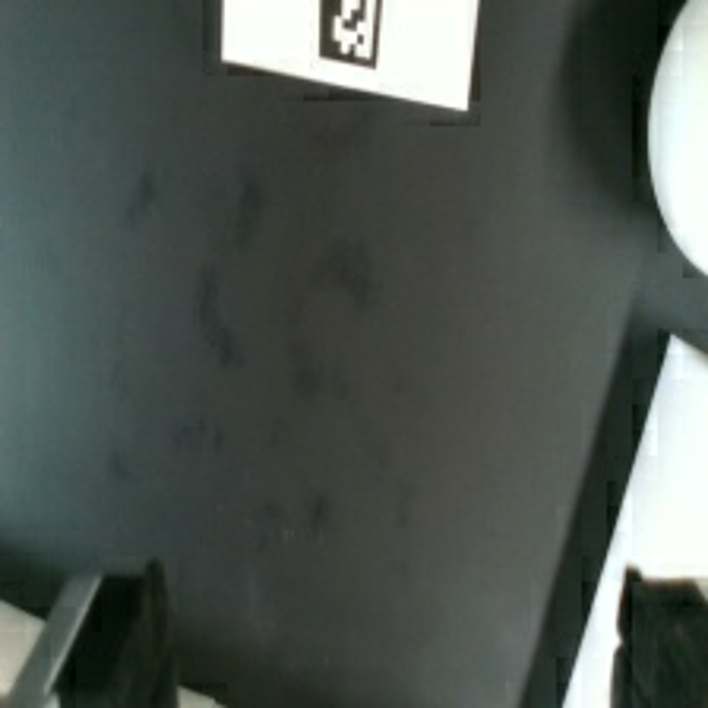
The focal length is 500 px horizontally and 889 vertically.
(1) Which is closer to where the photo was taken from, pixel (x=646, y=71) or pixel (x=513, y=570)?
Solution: Pixel (x=646, y=71) sits closer.
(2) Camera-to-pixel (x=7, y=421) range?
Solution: It's roughly 8.0 inches from the lens.
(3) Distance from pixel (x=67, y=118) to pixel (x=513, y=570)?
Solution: Around 8.0 inches.
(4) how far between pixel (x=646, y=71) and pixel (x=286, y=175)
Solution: Roughly 5.2 inches in a straight line.
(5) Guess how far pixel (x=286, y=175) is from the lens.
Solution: Depth: 7.4 inches.
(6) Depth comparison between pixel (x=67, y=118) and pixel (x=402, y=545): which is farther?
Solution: The more distant is pixel (x=402, y=545).
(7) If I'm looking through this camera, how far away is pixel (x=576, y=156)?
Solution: It's 7.3 inches away.
